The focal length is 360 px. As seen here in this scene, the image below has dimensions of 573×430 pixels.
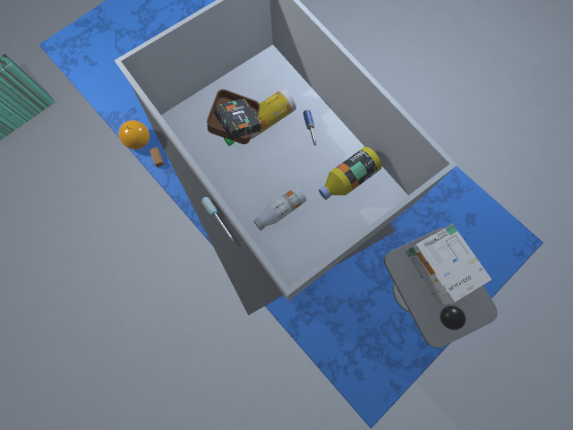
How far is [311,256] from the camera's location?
2.781 feet

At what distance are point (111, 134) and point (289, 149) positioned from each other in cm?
124.3

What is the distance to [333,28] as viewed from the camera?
1935mm

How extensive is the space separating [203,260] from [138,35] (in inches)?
36.14

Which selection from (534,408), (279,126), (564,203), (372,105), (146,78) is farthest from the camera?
(564,203)

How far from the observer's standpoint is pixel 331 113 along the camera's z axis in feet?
3.120

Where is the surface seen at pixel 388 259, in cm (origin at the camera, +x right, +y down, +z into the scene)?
(20.0, 8.7, 70.5)

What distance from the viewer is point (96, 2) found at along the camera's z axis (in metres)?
2.004

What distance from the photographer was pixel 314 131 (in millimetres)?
937

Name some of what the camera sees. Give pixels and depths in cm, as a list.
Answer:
- ball (452, 317): 63.5 cm
- box (448, 266): 63.5 cm
- bottle (280, 208): 83.6 cm

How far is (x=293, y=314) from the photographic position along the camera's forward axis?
0.815m

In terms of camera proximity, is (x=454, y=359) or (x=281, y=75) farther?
(x=454, y=359)

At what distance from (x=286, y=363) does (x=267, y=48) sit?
117.8 cm

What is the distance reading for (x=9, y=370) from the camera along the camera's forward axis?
1.486 metres

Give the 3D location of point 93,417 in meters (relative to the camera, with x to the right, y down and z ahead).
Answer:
(-0.772, 0.808, 1.434)

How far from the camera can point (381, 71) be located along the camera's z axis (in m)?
1.857

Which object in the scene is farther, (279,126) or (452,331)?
(279,126)

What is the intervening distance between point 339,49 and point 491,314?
60.4cm
